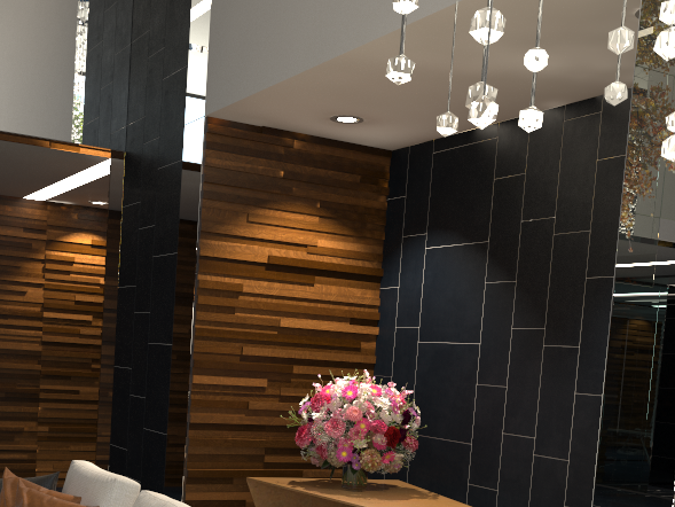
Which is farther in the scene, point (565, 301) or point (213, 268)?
point (213, 268)

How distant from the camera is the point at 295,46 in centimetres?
505

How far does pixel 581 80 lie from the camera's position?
16.0ft

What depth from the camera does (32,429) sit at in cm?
943

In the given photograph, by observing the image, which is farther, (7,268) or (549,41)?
(7,268)

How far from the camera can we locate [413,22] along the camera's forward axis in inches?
165

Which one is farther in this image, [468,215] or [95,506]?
[468,215]

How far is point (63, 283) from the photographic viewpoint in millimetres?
9723

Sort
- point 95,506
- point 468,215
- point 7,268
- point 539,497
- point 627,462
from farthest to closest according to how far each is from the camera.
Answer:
point 7,268 → point 468,215 → point 539,497 → point 95,506 → point 627,462

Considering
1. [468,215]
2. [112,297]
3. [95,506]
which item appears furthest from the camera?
[112,297]

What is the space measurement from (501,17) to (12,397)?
8.80 metres

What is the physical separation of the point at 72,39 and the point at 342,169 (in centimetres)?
210

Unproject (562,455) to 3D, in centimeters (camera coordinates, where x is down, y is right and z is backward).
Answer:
(101, 113, -492)

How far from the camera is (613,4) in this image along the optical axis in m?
3.91

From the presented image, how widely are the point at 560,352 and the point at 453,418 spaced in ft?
2.96

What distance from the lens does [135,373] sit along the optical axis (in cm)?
655

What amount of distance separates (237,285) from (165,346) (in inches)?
25.5

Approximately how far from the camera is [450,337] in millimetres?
5805

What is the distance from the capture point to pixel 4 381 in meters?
9.34

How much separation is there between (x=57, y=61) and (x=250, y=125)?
1669mm

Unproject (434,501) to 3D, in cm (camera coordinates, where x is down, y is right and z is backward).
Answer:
(129, 52, -508)

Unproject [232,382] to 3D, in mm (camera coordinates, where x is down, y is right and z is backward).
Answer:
(766, -631, -5886)

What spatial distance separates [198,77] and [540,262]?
2.29 metres
